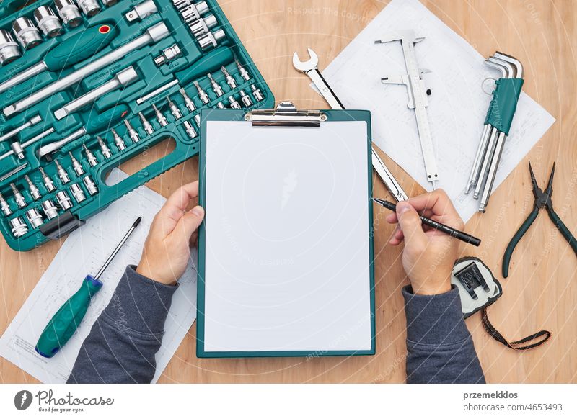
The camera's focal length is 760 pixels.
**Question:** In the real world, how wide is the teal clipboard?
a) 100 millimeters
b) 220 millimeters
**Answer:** b)

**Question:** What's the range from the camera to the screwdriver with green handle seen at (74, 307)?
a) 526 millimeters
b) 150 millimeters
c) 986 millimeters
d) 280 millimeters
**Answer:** c)

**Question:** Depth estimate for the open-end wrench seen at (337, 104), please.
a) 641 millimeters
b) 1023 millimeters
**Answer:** b)

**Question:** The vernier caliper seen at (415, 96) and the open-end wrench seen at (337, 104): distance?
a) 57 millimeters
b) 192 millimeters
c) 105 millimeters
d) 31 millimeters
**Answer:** c)

